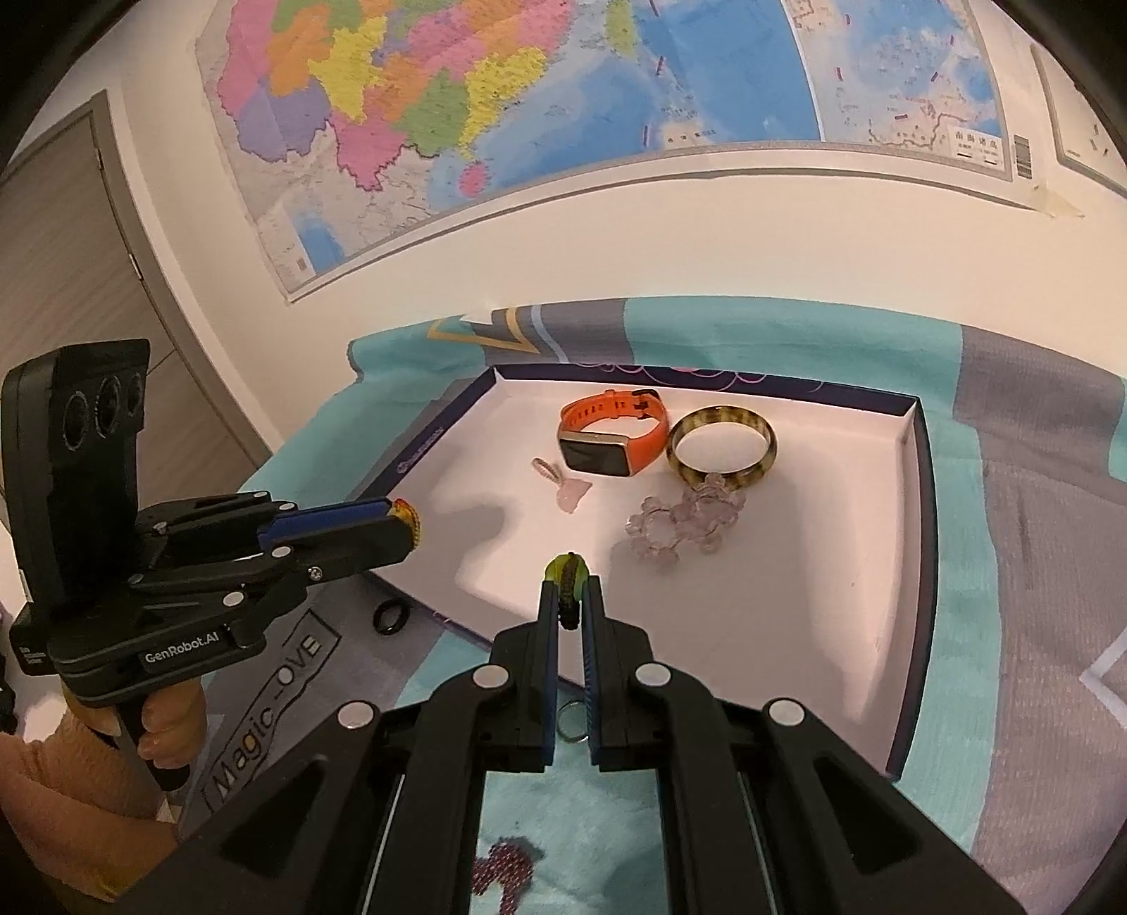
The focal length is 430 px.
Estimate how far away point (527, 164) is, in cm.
27.2
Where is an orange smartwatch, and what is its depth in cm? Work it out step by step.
Position in the image: (589, 452)
Edge pixels: (558, 434), (668, 432)
Span in the image = sqrt((668 - 558)^2 + (434 - 432)^2) = 110 px
Physical span ≈ 6.2 cm
Distance from the camera = focal length * physical span / span in the image = 430 * 6.2 / 110 = 24.2 cm
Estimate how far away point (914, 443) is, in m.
0.167
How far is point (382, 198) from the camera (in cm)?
35.5
